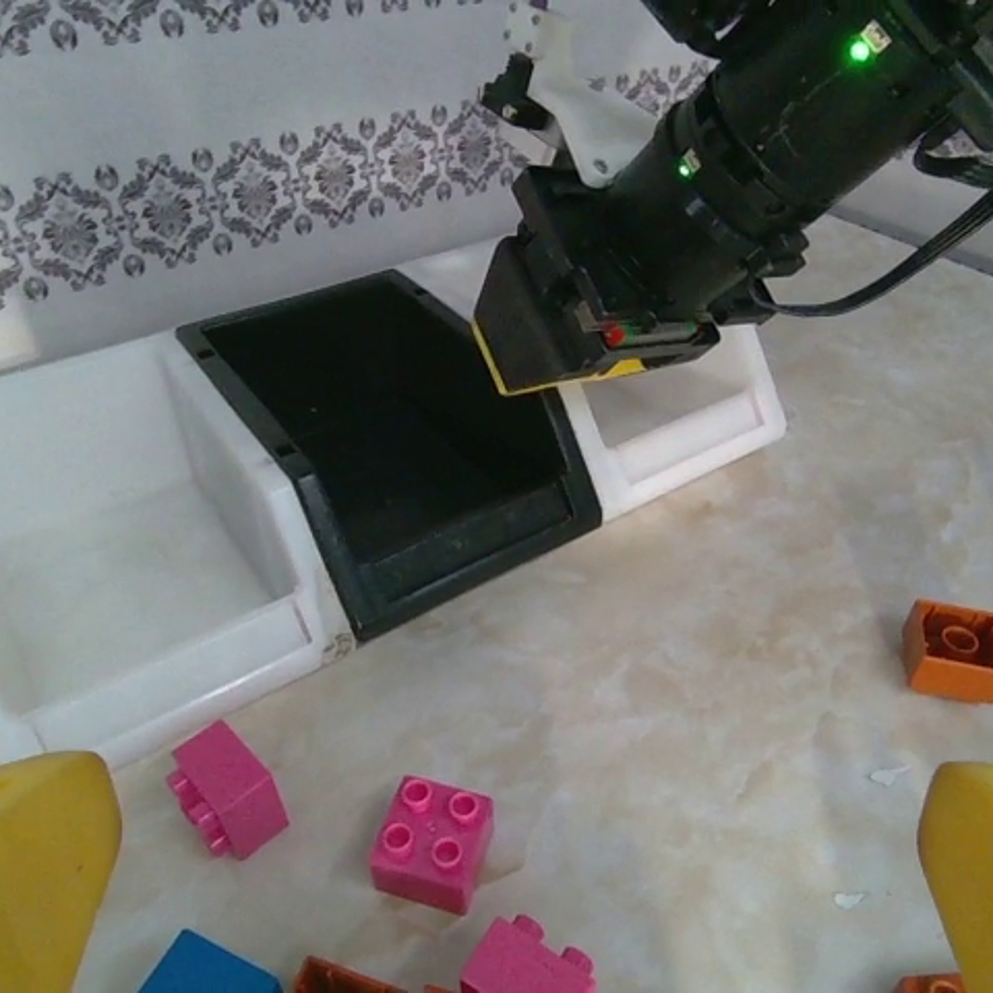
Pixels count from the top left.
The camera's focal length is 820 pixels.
<question>A curtain is raised over the photo from its bottom edge. Which of the blue brick near (207, 960) or the orange-brown lego near (958, 660) gets covered first?</question>
<answer>the blue brick</answer>
<question>In a y-up frame laid over the photo, is the y component of the offset vector from the blue brick near (207, 960) toward the orange-brown lego near (958, 660) positive or negative?</question>
<answer>positive</answer>
<question>Suppose the picture is shown in a mirror. Does the orange-brown lego near (958, 660) then appear on the left?</question>
<answer>yes</answer>
<question>Suppose a laser rangefinder on the camera measures both. Which reflection returns later, the blue brick near (207, 960) or the orange-brown lego near (958, 660)?</question>
<answer>the orange-brown lego</answer>
<question>Using a camera frame where z increases straight out from the lens, is the z value of the blue brick near (207, 960) larger than that of the orange-brown lego near (958, 660)?</question>
<answer>no</answer>
<question>Which side of the blue brick near (207, 960), right or left from the camera's view, can a gripper come in from sideways with no risk of bumping the orange-brown lego near (958, 660)?</question>
<answer>left</answer>
